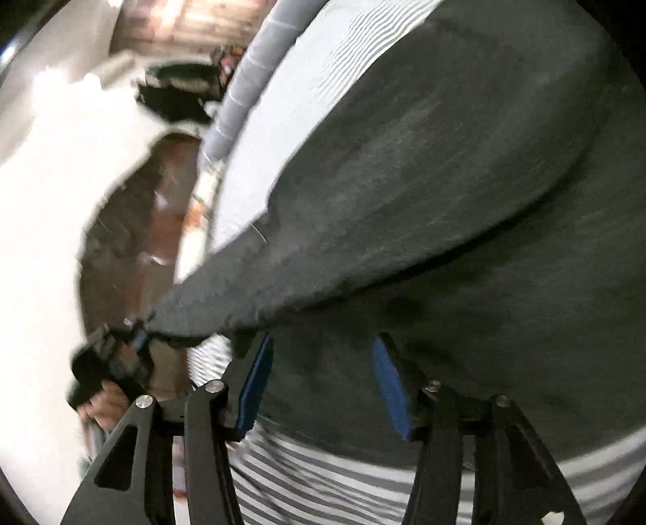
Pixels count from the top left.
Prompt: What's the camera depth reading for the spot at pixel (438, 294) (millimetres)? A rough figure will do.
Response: 124

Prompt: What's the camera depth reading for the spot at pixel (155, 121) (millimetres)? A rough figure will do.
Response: 1572

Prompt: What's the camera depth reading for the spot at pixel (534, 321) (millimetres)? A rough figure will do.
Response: 79

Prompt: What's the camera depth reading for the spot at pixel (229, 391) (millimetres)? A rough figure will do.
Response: 75

